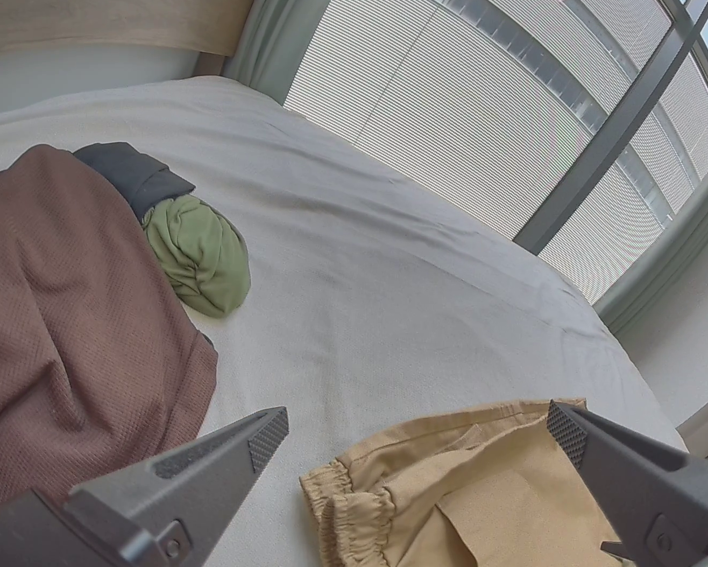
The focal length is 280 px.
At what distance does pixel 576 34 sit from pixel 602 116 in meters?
0.43

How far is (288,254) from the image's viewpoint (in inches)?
13.70

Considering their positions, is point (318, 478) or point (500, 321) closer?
point (318, 478)

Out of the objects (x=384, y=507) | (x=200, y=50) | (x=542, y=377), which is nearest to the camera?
(x=384, y=507)

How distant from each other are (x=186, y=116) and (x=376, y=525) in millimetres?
680

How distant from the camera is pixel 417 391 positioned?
27.8 cm

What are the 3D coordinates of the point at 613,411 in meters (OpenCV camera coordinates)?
(0.545, 0.293, 0.409)

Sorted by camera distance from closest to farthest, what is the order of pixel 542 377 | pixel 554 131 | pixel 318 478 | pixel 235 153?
1. pixel 318 478
2. pixel 542 377
3. pixel 235 153
4. pixel 554 131

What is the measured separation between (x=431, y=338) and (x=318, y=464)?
8.54 inches

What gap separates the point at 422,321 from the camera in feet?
1.21

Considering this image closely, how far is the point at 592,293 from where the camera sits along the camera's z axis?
52.45 inches

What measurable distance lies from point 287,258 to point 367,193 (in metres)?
0.36

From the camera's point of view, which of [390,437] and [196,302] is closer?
[390,437]

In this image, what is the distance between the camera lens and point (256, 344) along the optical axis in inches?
9.61

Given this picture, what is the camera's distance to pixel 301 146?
666 mm

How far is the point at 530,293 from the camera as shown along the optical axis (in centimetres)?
69.7

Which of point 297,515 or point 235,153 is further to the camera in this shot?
point 235,153

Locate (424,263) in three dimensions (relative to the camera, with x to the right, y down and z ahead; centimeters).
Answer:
(12.9, -3.7, 49.9)

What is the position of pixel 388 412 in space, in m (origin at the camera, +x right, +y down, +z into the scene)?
(0.029, 0.120, 0.247)

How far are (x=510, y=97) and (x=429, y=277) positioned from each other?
1053mm

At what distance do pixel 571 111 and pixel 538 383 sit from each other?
4.326ft

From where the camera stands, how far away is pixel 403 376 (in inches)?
11.31

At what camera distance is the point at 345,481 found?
0.16 metres
